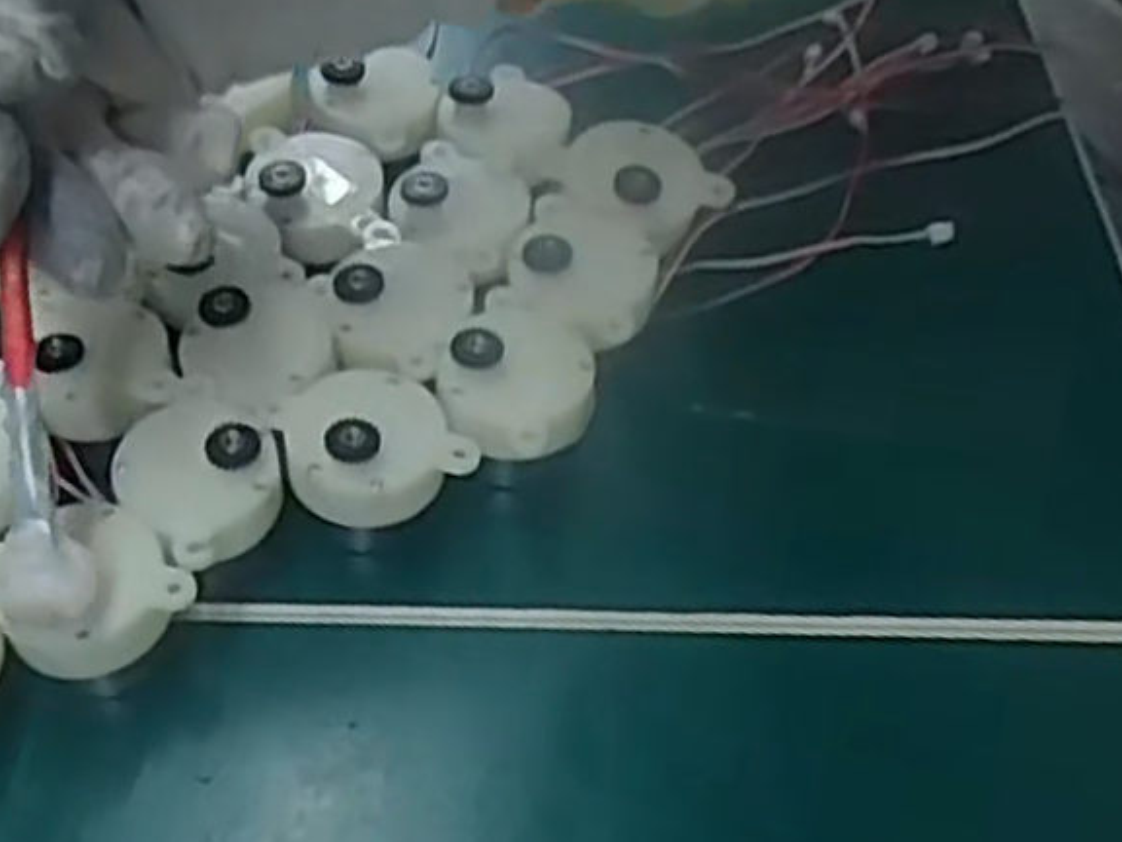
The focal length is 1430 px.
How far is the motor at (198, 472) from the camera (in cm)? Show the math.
Edges: (144, 417), (265, 540)
Real span ~ 3.4 cm
Apparent span = sqrt((265 - 144)**2 + (540 - 417)**2) = 173 px
Distance from the camera = focal length * real span / apparent span = 1430 * 3.4 / 173 = 28.1 cm
